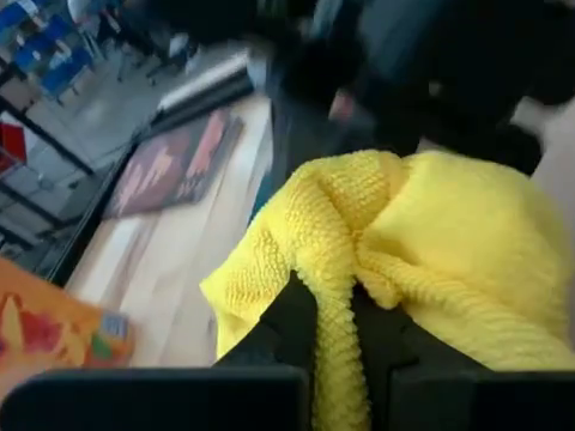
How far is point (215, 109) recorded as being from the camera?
1.908 feet

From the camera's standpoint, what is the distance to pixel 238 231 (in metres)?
0.37

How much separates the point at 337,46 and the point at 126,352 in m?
0.32

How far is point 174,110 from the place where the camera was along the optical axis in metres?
0.67

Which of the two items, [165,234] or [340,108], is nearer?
[340,108]

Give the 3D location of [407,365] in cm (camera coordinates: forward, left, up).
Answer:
(5.8, -1.8, -2.3)

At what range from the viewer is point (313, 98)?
0.16 m

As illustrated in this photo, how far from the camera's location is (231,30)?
136 mm

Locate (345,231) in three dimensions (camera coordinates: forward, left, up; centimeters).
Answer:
(9.5, -1.4, -0.4)

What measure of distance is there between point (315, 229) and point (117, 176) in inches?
24.17

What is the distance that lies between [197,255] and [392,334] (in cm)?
33.7

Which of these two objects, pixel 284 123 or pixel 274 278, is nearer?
pixel 274 278

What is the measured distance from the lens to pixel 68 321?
0.32 meters

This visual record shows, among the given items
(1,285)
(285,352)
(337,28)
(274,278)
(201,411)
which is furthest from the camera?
(1,285)

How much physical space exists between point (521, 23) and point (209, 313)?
291mm

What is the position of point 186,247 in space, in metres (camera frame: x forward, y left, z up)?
(0.407, 0.106, -0.033)

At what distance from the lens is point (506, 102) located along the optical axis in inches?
4.28

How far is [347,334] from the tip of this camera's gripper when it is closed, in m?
0.03

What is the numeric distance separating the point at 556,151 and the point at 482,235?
0.19 meters

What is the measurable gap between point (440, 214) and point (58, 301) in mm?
322

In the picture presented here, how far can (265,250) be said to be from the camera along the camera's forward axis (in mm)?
99

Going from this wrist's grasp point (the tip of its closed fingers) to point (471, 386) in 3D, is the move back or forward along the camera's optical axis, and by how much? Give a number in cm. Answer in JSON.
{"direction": "back", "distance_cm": 7.1}

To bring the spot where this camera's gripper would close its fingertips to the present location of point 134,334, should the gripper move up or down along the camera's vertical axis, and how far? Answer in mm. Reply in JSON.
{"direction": "down", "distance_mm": 92}

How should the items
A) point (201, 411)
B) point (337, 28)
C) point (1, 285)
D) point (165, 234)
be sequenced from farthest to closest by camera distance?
1. point (165, 234)
2. point (1, 285)
3. point (337, 28)
4. point (201, 411)

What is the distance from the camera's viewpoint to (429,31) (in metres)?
0.10

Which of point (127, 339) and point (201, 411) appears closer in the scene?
point (201, 411)

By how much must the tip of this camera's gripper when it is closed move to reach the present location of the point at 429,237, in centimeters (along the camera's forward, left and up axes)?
(-1.1, -2.6, 1.5)
